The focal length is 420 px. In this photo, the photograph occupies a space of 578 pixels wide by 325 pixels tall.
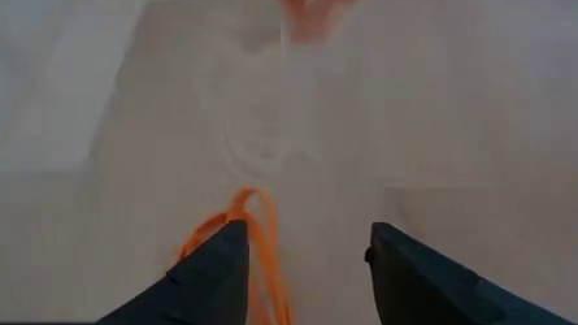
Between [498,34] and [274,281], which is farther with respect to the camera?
[498,34]

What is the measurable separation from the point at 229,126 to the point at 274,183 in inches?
1.54

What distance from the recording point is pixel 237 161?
0.182m

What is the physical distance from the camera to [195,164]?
18.2 centimetres

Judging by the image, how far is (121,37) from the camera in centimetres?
24.0

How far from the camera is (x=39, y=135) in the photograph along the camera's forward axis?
0.195 metres

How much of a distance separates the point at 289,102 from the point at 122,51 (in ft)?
0.341

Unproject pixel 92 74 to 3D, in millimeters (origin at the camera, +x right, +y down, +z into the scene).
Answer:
(-106, -47, 221)

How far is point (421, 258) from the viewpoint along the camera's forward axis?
8.1 centimetres

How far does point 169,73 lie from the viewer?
21.9 centimetres

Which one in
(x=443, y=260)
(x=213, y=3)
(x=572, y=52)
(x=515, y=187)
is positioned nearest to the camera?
(x=443, y=260)

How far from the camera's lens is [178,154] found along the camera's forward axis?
0.186 metres

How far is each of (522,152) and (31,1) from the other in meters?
0.299

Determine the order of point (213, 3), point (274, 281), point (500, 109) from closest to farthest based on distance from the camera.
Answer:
point (274, 281) → point (500, 109) → point (213, 3)

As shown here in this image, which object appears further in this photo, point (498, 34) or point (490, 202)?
point (498, 34)

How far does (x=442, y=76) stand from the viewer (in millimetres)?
210

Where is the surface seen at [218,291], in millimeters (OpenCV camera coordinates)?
(-12, 22, 71)

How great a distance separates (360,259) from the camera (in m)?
0.153

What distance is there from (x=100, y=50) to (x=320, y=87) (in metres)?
0.128

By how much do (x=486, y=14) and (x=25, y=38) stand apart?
0.882ft

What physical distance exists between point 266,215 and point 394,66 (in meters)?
0.105

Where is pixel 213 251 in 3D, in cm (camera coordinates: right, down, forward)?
(-1.6, 1.8, 8.5)

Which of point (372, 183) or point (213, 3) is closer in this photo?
point (372, 183)
